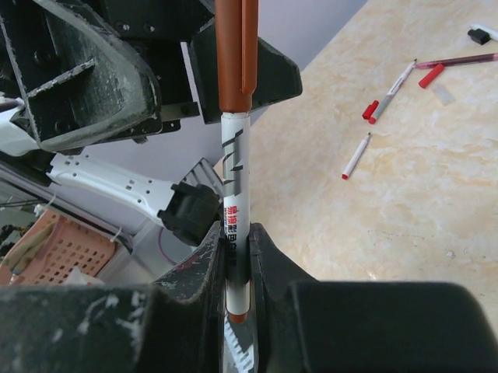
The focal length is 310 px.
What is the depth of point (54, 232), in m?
0.72
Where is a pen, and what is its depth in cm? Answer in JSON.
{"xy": [394, 88], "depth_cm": 49.2}
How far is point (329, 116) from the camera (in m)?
0.57
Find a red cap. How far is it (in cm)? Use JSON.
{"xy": [433, 74], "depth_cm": 45.5}
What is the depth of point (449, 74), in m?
0.45
